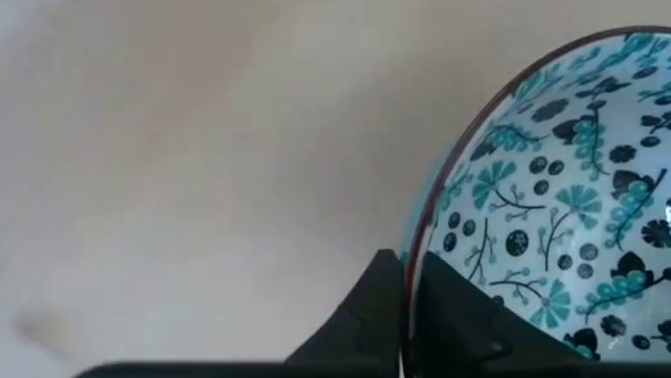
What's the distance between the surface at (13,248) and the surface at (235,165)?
Approx. 7.0 cm.

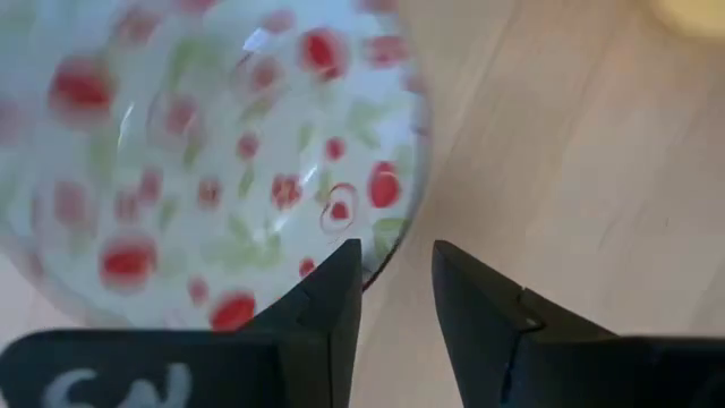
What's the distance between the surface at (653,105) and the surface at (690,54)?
Approx. 2.8 cm.

